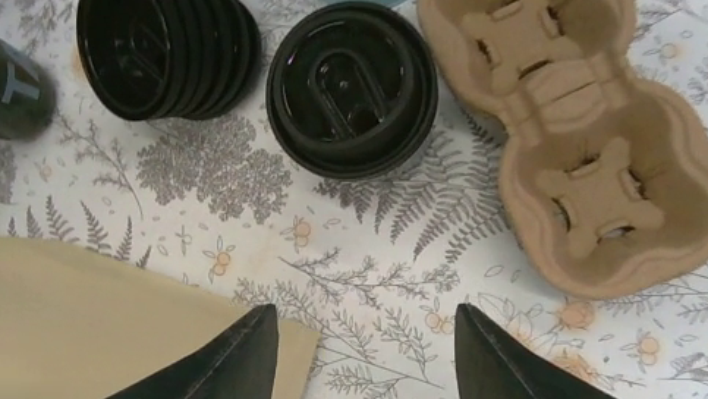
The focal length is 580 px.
If the brown pulp cup carrier were mistakenly moved to exactly where the black lid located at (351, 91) is, would it shift to the right or left?

left

If a tool must reach the brown pulp cup carrier from the side not facing the black lid, is that right or left, from the camera's view?

right

If fog creeps into the image from the top edge, which of the brown pulp cup carrier or the black lid is swallowed first?

the black lid

